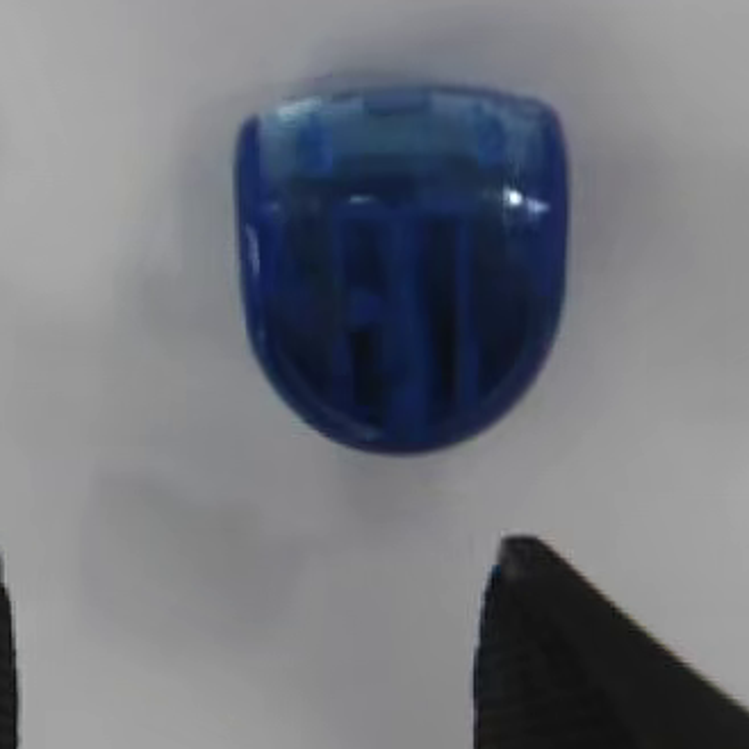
### How wide must the gripper open to fit around the blue pencil sharpener? Use a full sentence.
The blue pencil sharpener has a width of 3.7 cm.

### How far away does the blue pencil sharpener sit from the point where this was shot? Use a full sentence.
The camera is separated from the blue pencil sharpener by 12.5 cm.

